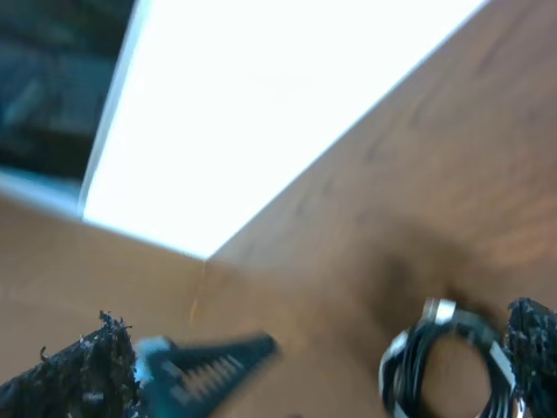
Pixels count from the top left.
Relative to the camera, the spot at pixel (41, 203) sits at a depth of 98 centimetres.
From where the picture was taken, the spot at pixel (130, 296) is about 100 centimetres away.
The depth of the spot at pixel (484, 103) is 40 centimetres.
